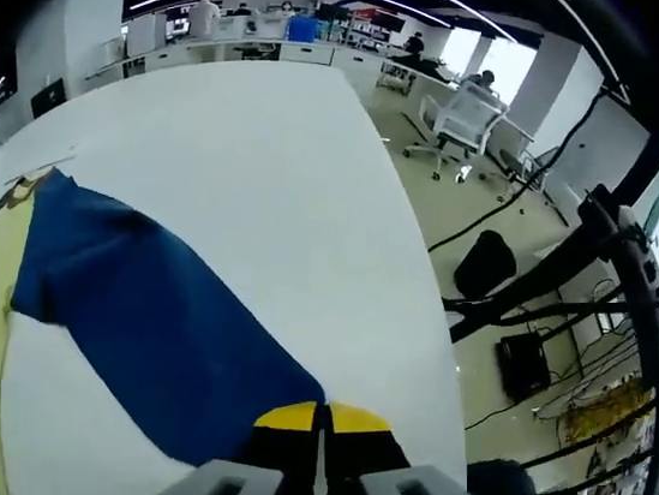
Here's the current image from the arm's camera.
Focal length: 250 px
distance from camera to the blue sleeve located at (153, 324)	0.103 m
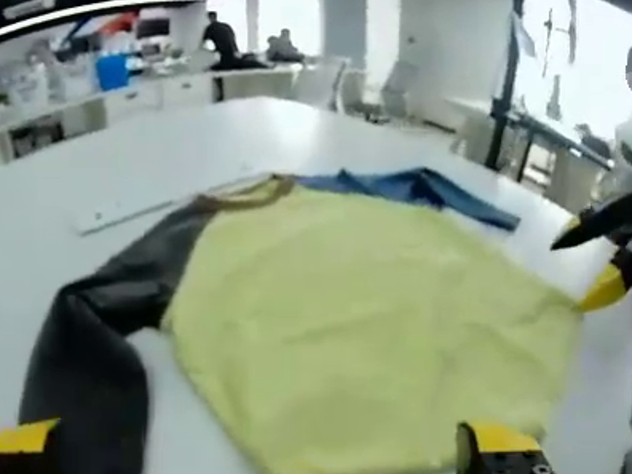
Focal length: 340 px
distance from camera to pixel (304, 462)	0.160 m
